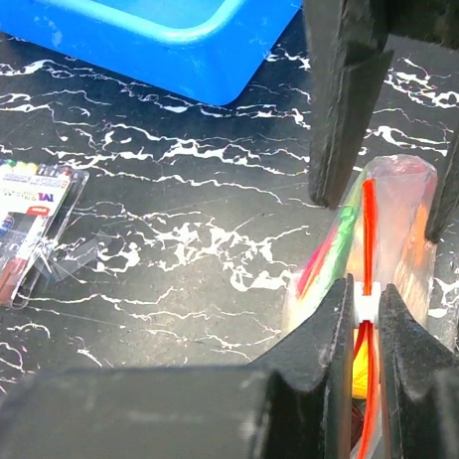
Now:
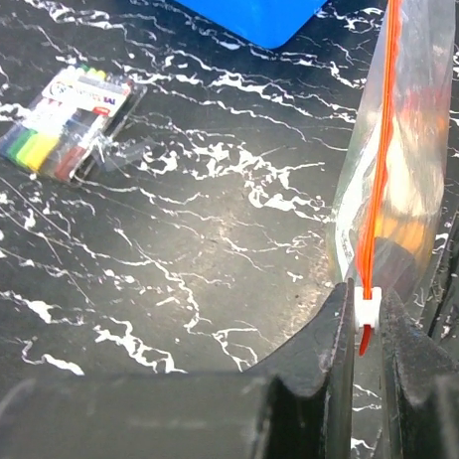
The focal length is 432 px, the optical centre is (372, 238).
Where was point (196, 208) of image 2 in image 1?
[171, 305]
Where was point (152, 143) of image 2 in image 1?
[106, 238]
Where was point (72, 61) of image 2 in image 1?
out of view
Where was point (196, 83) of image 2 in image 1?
[145, 159]
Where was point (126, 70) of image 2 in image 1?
[61, 156]
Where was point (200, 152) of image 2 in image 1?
[164, 238]
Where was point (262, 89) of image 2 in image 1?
[222, 153]
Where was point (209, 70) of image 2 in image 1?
[157, 140]
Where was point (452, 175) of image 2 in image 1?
[451, 213]
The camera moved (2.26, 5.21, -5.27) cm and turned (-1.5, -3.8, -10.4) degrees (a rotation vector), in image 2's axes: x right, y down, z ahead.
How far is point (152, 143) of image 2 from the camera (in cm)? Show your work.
Match in image 1: (106, 238)
Lens distortion: small
Without the rotation = (106, 238) rotated by (1.5, 3.8, 10.4) degrees = (149, 183)
Shift in y = 183 - 143 = 40 px
Pixels from centre = 183 - 238 = -55 px
Depth = (focal length * move down - pixels from centre * move ahead) / shift = (432 * 5.21 - (-55) * (-5.27)) / 40 = (2250.72 - 289.85) / 40 = 1960.87 / 40 = 49.0 cm
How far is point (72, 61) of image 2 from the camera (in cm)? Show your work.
Match in image 1: out of view, so can't triangulate
Depth by eye ~ 52.3 cm
